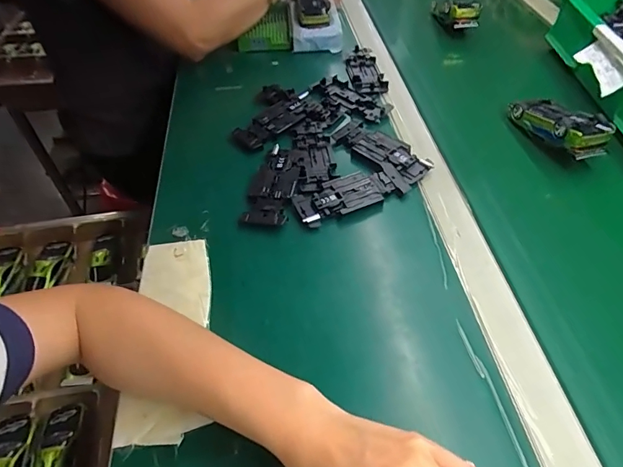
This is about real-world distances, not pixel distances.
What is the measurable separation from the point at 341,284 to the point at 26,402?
18.08 inches

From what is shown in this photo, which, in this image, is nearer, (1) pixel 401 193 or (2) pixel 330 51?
(1) pixel 401 193

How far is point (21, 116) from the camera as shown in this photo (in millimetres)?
1189

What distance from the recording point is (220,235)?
0.43 meters

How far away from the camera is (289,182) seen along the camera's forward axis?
464 millimetres

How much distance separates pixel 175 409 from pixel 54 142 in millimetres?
1487

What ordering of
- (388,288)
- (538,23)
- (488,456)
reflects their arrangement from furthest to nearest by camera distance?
1. (538,23)
2. (388,288)
3. (488,456)

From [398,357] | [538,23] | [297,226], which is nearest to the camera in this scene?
[398,357]

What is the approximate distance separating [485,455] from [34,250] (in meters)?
0.74

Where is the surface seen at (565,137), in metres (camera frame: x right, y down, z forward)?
(0.285, -0.109, 0.487)

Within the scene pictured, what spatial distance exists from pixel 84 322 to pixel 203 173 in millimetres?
371

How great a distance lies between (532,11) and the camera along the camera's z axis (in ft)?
2.92

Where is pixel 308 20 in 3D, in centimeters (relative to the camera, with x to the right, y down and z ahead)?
(-0.6, -34.0, 67.6)

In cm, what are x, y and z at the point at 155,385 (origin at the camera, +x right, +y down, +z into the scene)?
(-11.4, 11.1, 30.5)

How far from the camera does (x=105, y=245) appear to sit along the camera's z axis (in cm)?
71.9

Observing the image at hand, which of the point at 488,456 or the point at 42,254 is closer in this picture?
the point at 488,456

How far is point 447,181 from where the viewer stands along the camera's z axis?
1.600 feet

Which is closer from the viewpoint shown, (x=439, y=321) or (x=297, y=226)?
(x=439, y=321)

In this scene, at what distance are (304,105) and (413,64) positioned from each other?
0.36 m

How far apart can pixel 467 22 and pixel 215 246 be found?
579mm

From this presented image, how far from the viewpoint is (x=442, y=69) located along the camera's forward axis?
0.78 meters

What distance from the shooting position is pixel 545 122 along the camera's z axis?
52.8 cm

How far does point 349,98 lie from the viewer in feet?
1.92
